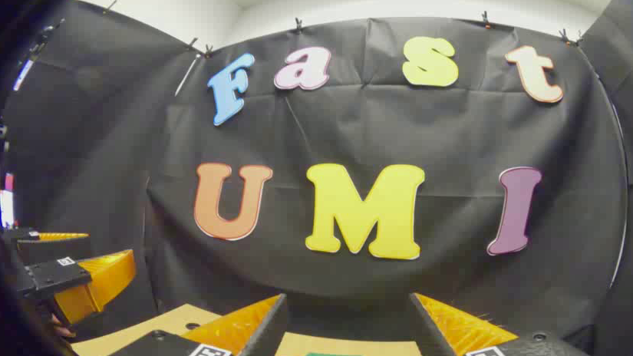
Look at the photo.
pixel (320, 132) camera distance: 819 millimetres
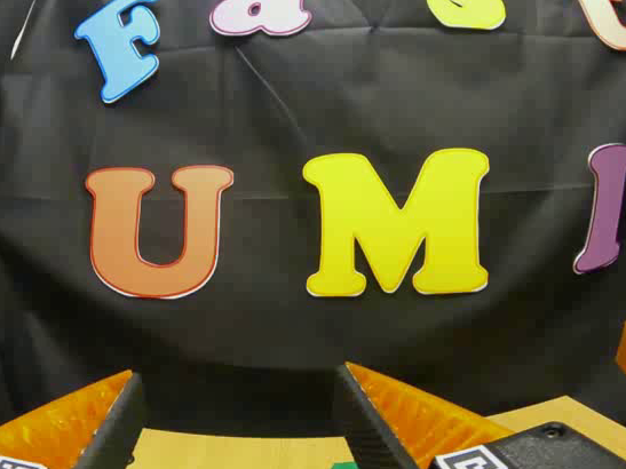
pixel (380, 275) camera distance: 603 millimetres
